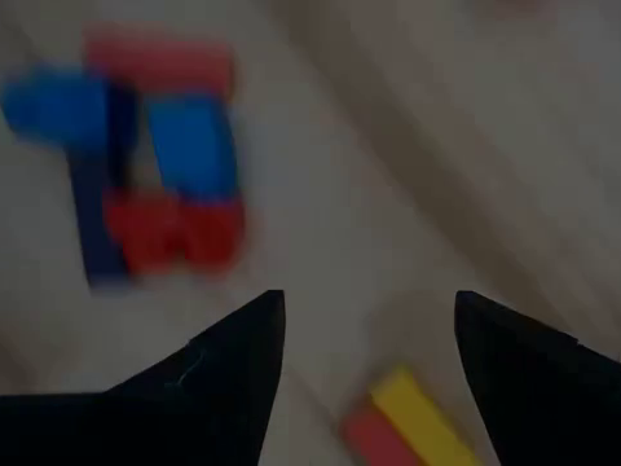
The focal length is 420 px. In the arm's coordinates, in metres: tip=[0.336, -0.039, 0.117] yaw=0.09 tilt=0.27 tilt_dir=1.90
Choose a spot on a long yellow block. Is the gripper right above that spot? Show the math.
Long yellow block: pixel (409, 408)
Where the gripper would land: (367, 247)
Gap right in the picture ~ 0.023 m
Gap up in the picture ~ -0.088 m
Picture right, in the arm's axes = (cos(yaw), sin(yaw)) = (cos(0.09), sin(0.09)) = (0.996, 0.090)
Picture up, in the arm's axes = (-sin(yaw), cos(yaw)) = (-0.090, 0.996)
Move = gap right * picture right + gap up * picture up = 0.023 * (0.996, 0.090) + (-0.088) * (-0.090, 0.996) = (0.031, -0.086) m
Target = tip + move = (0.336, -0.039) + (0.031, -0.086) = (0.367, -0.125) m
Distance to move = sqrt(0.031**2 + (-0.086)**2) = 0.091 m
Lined up (within 0.02 m)? 0.091 >= 0.02, so no
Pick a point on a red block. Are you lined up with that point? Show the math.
Red block: pixel (164, 65)
Where the gripper would land: (367, 247)
Gap right in the picture ~ -0.107 m
Gap up in the picture ~ 0.096 m
Picture right, in the arm's axes = (cos(yaw), sin(yaw)) = (cos(0.09), sin(0.09)) = (0.996, 0.090)
Picture up, in the arm's axes = (-sin(yaw), cos(yaw)) = (-0.090, 0.996)
Move = gap right * picture right + gap up * picture up = -0.107 * (0.996, 0.090) + 0.096 * (-0.090, 0.996) = (-0.115, 0.086) m
Target = tip + move = (0.336, -0.039) + (-0.115, 0.086) = (0.221, 0.047) m
Distance to move = sqrt((-0.115)**2 + 0.086**2) = 0.144 m
Lined up (within 0.02 m)? 0.144 >= 0.02, so no
